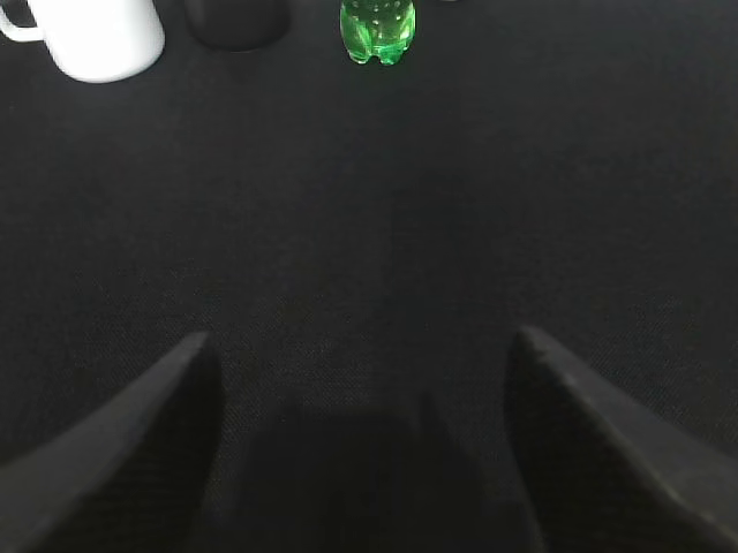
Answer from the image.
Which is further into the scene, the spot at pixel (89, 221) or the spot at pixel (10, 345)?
The spot at pixel (89, 221)
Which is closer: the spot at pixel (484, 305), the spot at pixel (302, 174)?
The spot at pixel (484, 305)
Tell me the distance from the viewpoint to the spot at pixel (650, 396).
0.290m
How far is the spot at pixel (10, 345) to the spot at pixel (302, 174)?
0.198m
